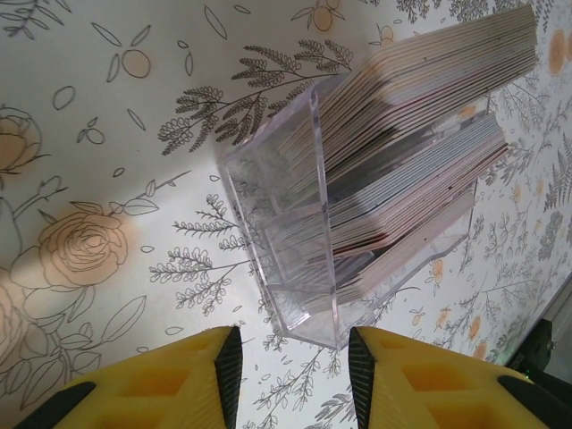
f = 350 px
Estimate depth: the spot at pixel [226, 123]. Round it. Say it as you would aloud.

Fourteen centimetres

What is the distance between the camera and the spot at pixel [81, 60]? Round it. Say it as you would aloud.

Eleven centimetres

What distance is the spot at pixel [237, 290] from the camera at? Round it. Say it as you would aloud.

Sixteen centimetres

